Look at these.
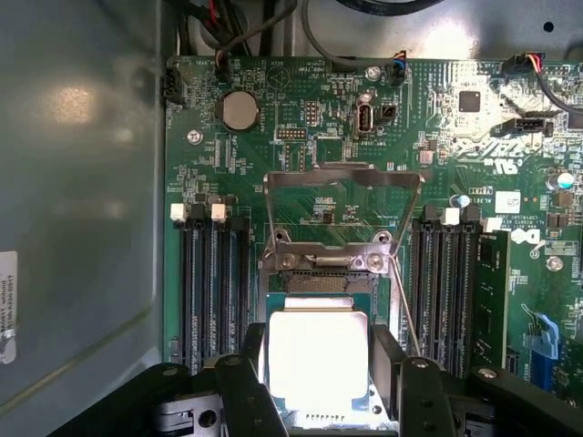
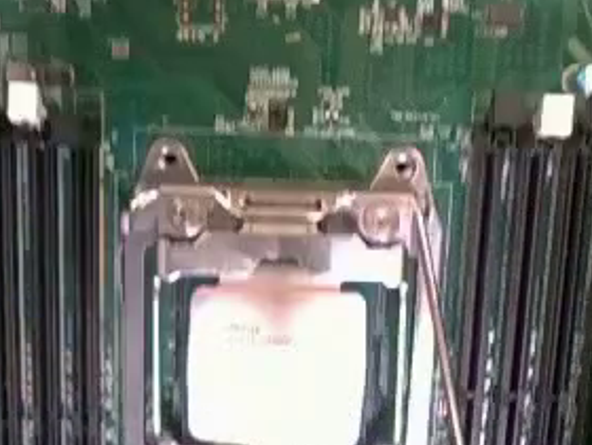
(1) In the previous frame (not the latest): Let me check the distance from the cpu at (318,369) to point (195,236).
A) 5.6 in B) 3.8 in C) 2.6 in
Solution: B
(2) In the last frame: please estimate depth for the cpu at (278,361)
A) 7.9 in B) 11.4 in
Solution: A
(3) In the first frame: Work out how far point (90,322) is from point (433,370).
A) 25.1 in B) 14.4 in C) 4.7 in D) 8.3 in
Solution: C
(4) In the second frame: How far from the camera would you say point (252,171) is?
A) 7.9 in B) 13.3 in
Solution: A
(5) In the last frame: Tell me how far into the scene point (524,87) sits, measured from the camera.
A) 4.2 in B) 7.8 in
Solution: B
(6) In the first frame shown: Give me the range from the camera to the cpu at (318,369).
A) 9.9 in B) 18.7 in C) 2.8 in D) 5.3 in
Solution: D
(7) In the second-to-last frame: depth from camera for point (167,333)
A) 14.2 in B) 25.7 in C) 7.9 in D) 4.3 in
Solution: C
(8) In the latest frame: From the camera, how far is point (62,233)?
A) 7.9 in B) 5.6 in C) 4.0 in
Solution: A
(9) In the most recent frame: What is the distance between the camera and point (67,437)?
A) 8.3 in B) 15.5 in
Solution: A
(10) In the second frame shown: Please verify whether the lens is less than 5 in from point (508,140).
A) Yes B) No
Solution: B
